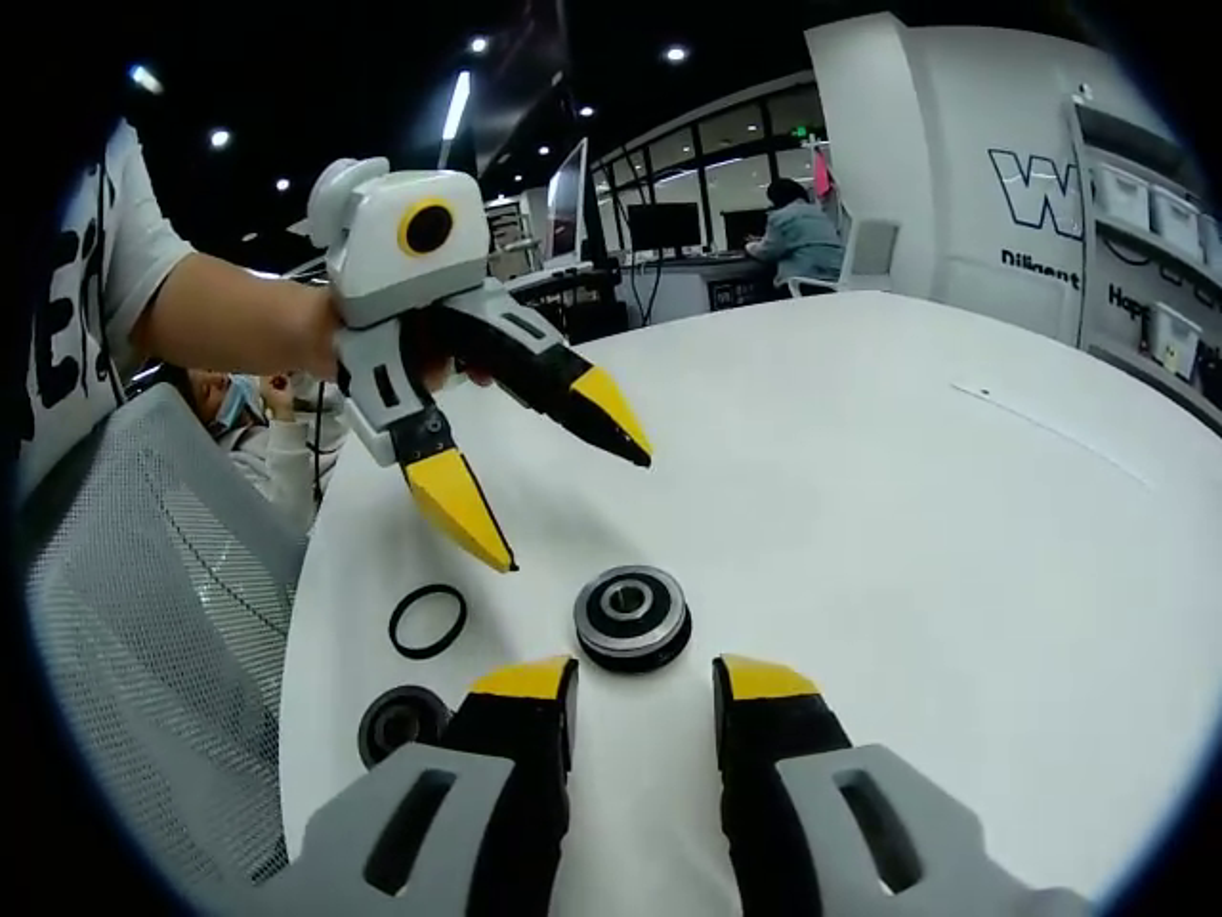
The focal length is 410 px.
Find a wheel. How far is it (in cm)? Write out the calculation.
Position in the image: (631, 616)
Opposite edges: (576, 625), (690, 613)
Size in pixels = √((690 - 576)² + (625 - 613)²) = 115 px
Actual size ≈ 4.1 cm
Distance from the camera = focal length · actual size / size in pixels = 410 · 4.1 / 115 = 14.6 cm
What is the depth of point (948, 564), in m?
0.14
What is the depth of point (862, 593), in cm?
14.3
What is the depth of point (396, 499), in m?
0.27
